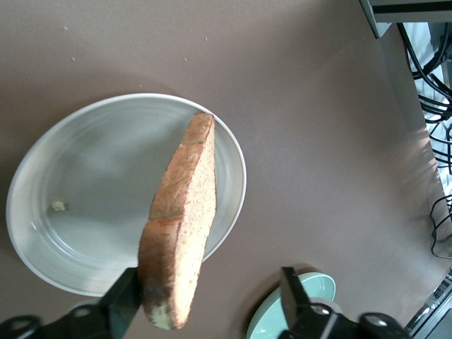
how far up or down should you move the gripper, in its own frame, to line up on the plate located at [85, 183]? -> 4.7 cm up
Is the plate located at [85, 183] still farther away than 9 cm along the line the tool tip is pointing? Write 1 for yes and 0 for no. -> 0
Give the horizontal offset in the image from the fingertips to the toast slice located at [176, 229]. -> 1.4 cm left
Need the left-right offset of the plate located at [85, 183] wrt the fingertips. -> 10.8 cm left
